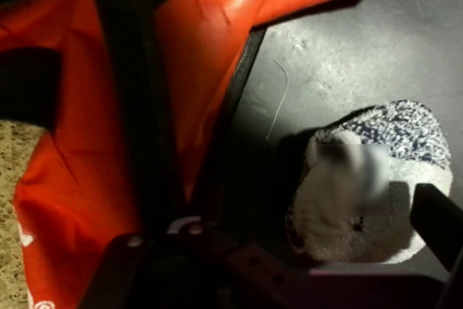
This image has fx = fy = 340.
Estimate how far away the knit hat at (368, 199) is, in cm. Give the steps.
Real size ≈ 9.2 cm
Edge pixels: (350, 261), (399, 100)
Size in pixels = √((399 - 350)² + (261 - 100)²) = 168 px
Depth = focal length × real size / size in pixels = 340 × 9.2 / 168 = 18.6 cm
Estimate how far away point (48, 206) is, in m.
0.150
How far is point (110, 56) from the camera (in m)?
0.131
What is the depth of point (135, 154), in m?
0.129
